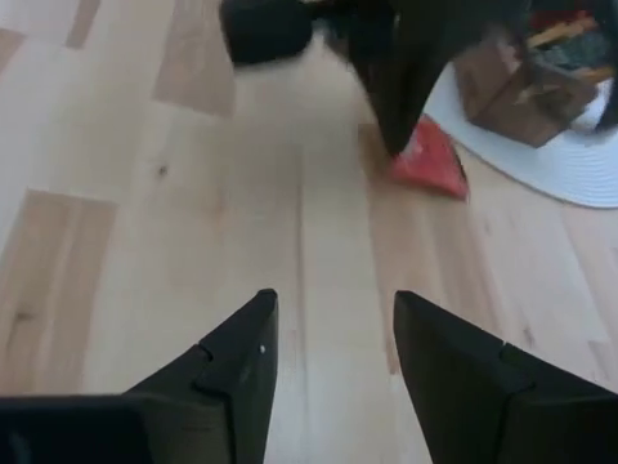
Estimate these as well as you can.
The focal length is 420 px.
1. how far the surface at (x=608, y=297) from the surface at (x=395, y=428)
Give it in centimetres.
21.2
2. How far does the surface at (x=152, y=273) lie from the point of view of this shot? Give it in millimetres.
187
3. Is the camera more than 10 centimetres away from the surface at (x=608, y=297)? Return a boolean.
true
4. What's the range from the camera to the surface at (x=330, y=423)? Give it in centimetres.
18.3
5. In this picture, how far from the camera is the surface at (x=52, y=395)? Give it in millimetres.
154
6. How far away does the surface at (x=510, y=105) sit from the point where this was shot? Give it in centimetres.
33.5
